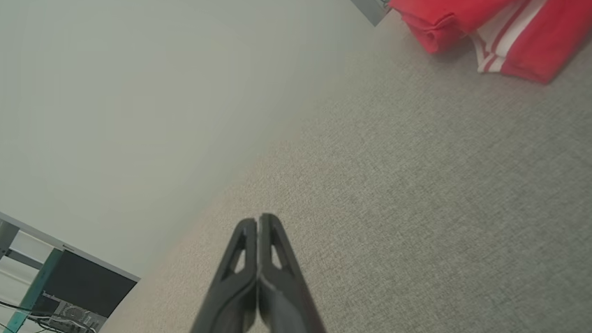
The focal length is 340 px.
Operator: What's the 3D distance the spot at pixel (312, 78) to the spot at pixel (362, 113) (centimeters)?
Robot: 47.6 centimetres
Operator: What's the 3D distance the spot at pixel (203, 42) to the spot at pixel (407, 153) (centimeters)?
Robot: 59.0 centimetres
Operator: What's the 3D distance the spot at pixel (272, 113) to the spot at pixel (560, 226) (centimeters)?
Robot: 68.7 centimetres
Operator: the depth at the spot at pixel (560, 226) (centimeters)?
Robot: 16.2 centimetres
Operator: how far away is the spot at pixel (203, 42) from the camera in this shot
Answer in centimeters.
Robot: 71.6 centimetres
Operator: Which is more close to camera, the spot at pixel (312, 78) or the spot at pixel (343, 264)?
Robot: The spot at pixel (343, 264)
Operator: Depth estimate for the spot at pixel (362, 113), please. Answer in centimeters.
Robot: 33.0 centimetres
